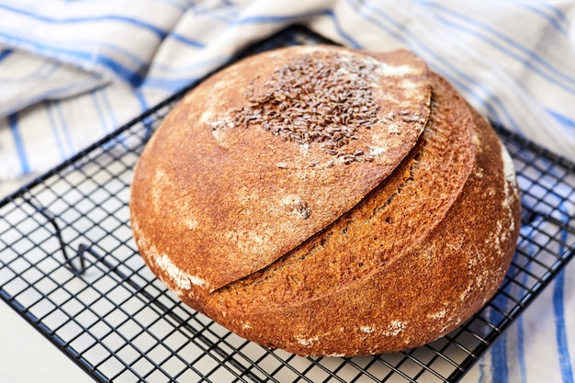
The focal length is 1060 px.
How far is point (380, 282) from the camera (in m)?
0.587
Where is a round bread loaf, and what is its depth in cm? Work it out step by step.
Location: (329, 202)
Edge pixels: (133, 185), (516, 219)
Size in the image = √((516 − 133)² + (219 − 185)²) = 385 px
Real size ≈ 22.0 cm
Distance from the camera = focal length × real size / size in the image = 1060 × 22.0 / 385 = 60.6 cm
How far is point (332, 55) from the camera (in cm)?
68.4
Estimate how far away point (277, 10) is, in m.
0.853
